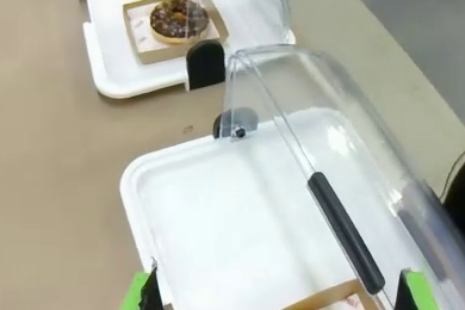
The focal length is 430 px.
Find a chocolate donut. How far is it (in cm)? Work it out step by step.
Position in the image: (178, 17)
Edge pixels: (150, 18), (209, 18)
Apparent size = 209 - 150 = 59 px
Actual size ~ 9.2 cm
Distance = focal length * actual size / apparent size = 430 * 9.2 / 59 = 67.1 cm
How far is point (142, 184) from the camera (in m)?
0.486
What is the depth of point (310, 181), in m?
0.301
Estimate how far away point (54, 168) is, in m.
0.504
